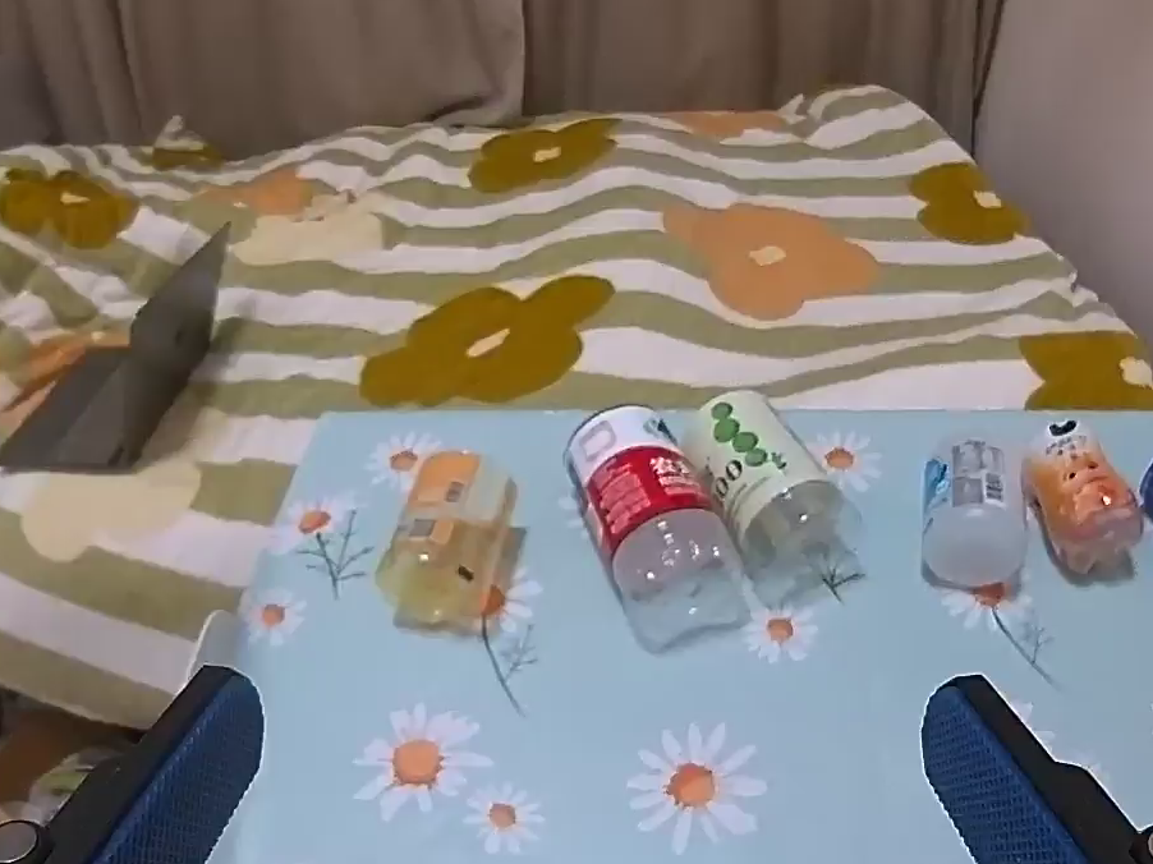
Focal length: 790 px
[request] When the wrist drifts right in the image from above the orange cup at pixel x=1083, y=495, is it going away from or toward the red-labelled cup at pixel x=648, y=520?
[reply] away from
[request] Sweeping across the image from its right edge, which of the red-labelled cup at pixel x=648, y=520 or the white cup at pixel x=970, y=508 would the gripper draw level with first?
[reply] the white cup
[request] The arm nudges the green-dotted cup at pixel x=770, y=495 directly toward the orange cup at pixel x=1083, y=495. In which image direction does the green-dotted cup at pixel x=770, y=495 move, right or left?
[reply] right
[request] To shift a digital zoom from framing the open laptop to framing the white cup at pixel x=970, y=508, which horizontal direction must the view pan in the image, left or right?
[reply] right
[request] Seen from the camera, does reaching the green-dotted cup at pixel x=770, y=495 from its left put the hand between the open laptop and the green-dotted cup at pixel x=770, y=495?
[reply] yes
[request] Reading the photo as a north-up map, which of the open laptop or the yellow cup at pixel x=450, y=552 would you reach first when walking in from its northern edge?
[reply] the open laptop
